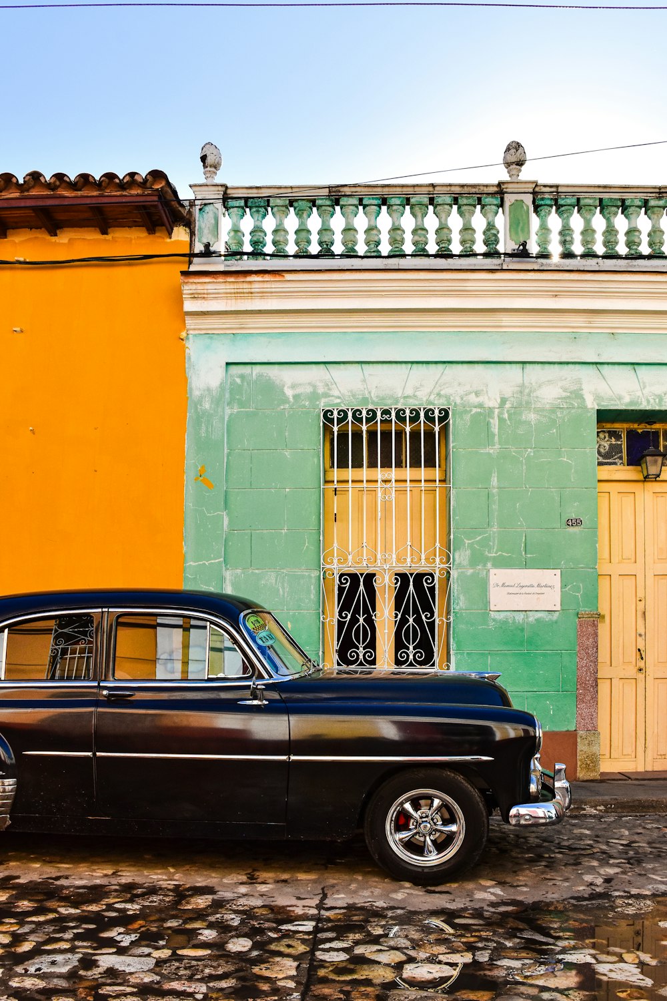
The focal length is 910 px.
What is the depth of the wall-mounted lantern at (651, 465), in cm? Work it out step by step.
Edge pixels: (652, 447), (652, 480)
Real size ≈ 30.7 cm
Size in pixels = 480 - 447 = 33 px
Depth = focal length × real size / size in pixels = 910 × 30.7 / 33 = 846.6 cm
